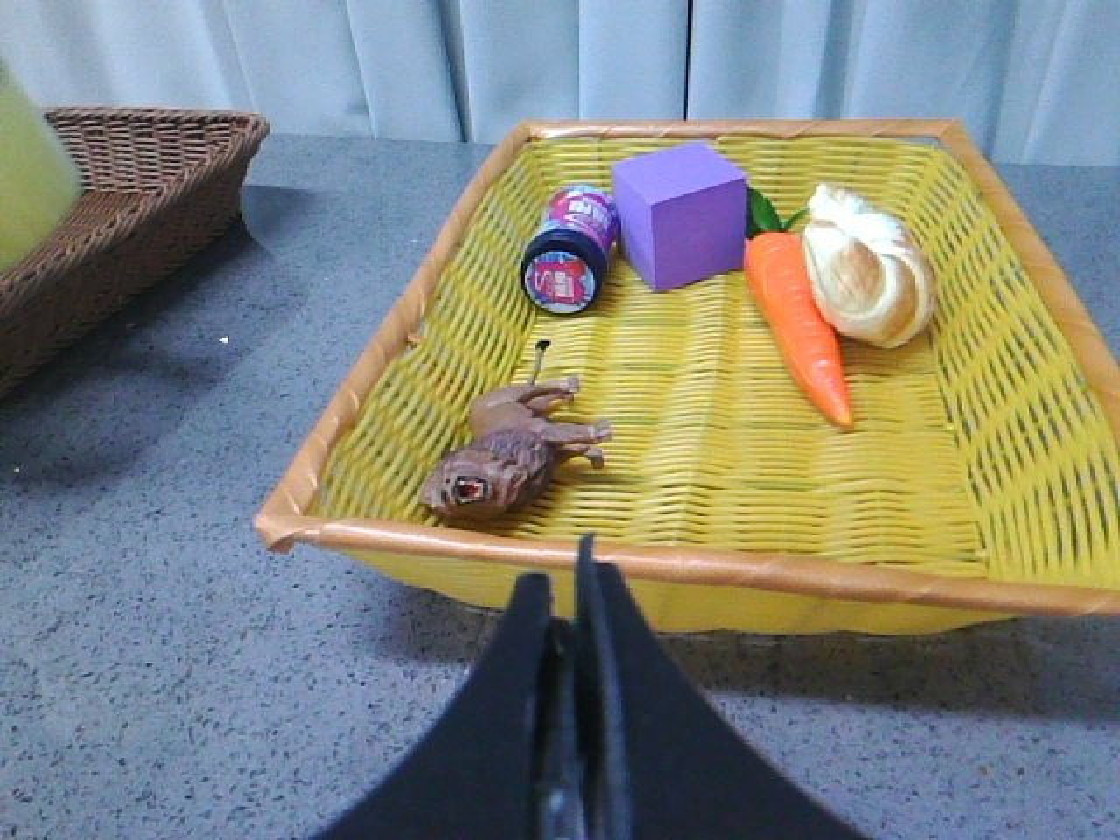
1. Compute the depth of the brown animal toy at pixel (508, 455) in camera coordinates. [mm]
Close to 342 mm.
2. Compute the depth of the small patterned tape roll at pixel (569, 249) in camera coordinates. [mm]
Close to 469 mm.
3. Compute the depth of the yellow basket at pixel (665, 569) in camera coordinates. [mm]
Close to 261 mm.
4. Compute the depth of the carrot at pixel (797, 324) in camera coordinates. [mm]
Close to 435 mm.
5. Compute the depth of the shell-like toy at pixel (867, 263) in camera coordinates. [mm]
Close to 405 mm.
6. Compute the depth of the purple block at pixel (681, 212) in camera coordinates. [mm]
Close to 481 mm.
